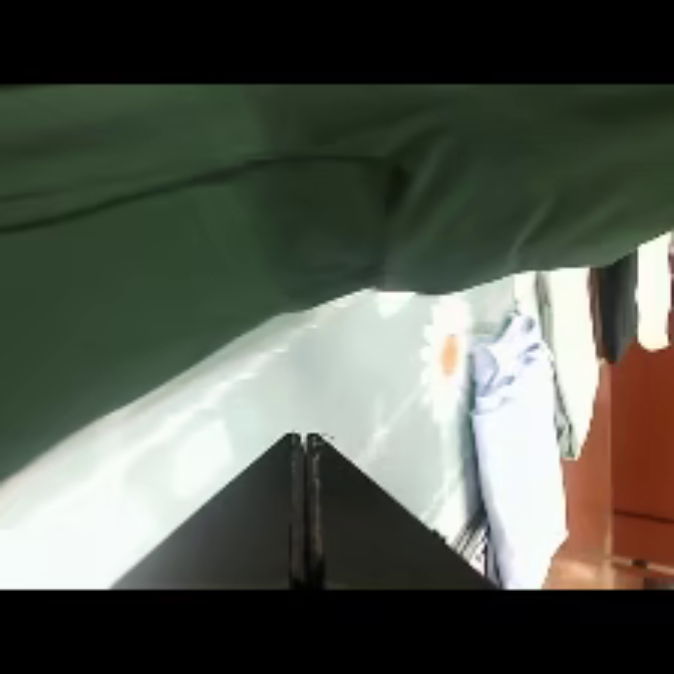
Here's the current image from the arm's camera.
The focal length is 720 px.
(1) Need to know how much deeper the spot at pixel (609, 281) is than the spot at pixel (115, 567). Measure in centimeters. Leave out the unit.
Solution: 79
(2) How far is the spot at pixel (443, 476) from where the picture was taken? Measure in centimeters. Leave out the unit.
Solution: 65
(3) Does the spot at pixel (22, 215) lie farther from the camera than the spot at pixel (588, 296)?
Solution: no
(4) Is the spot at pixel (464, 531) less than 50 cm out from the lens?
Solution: no
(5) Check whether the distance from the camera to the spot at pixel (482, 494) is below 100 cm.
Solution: yes
